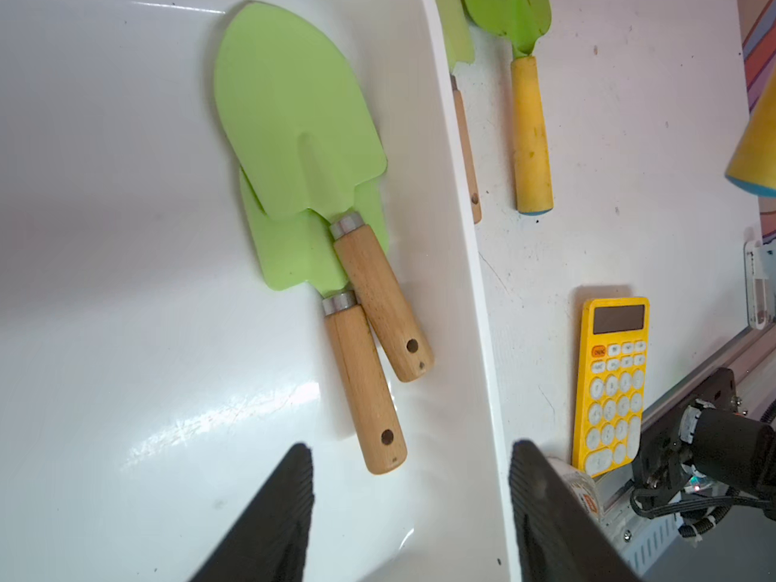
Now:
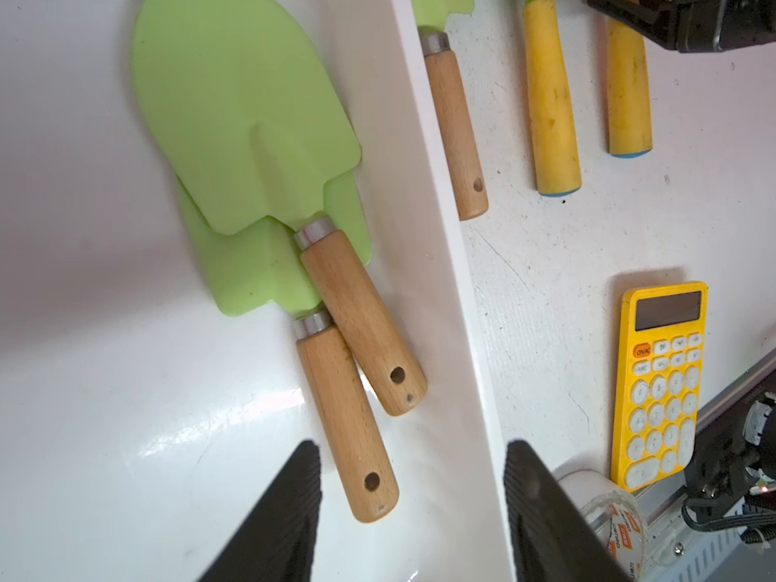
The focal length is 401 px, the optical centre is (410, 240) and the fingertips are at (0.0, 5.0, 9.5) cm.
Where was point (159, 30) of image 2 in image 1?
[237, 53]
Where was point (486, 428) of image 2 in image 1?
[488, 398]
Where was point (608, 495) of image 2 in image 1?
[571, 475]
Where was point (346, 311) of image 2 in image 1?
[372, 290]
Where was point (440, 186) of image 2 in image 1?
[460, 190]
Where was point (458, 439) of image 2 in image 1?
[459, 409]
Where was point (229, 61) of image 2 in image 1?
[288, 81]
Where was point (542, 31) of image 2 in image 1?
[526, 82]
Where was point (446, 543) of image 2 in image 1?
[440, 508]
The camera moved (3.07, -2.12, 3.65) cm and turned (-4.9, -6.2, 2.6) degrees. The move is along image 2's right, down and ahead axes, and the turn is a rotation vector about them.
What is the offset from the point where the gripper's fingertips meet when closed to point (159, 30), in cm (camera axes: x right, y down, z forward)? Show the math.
Match in image 1: (237, 53)
Lens distortion: small
Without the rotation = (237, 53) rotated by (4.9, 6.2, -2.6) degrees = (271, 26)
Disparity in x = 271 − 159 = 112 px
Pixels from centre = 271 − 410 = -139 px
Depth = (focal length × move right − pixels from centre × move ahead) / disparity = (401 × 3.07 − (-139) × 3.65) / 112 = (1231.07 − (-507.35)) / 112 = 1738.42 / 112 = 15.5 cm
Right of the camera ≈ -9.7 cm
Down from the camera ≈ -7.6 cm
From the fingertips = (right, down, depth) − fingertips = (-9.7, -7.6, 15.5) − (0.0, 5.0, 9.5) = (-9.7, -12.6, 6.0) cm
If I closed now, would that point be between the fingertips? no
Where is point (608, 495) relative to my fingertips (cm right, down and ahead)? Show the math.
Match in image 1: (571, 475)
Lens distortion: small
Without the rotation = (571, 475) rotated by (4.9, 6.2, -2.6) degrees = (625, 433)
Disparity in y = 433 − 495 = -62 px
Pixels from centre = 433 − 240 = 193 px
Depth = (focal length × move down − pixels from centre × move ahead) / disparity = (401 × (-2.12) − 193 × 3.65) / (-62) = (-850.12 − 704.45) / (-62) = -1554.57 / (-62) = 25.1 cm
Right of the camera ≈ 12.4 cm
Down from the camera ≈ 15.1 cm
From the fingertips = (right, down, depth) − fingertips = (12.4, 15.1, 25.1) − (0.0, 5.0, 9.5) = (12.4, 10.1, 15.6) cm
If I closed now, would that point be between the fingertips? no
